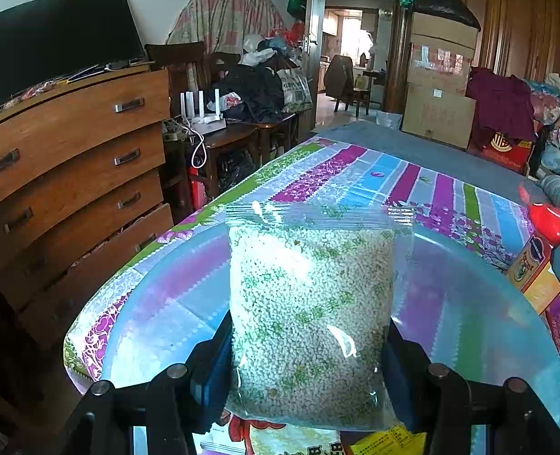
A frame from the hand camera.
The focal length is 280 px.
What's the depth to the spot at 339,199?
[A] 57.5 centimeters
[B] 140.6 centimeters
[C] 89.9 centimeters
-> [A] 57.5 centimeters
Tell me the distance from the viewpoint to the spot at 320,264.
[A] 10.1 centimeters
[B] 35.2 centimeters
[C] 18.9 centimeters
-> [A] 10.1 centimeters
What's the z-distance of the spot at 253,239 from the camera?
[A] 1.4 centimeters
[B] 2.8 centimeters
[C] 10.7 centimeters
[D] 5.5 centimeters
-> [C] 10.7 centimeters
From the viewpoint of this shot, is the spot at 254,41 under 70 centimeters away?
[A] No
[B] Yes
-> [A] No
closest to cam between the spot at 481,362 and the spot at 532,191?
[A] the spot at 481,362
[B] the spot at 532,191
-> [A] the spot at 481,362
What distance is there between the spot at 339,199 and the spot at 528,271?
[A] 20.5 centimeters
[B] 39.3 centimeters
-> [B] 39.3 centimeters
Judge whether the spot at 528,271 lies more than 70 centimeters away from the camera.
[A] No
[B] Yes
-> [A] No
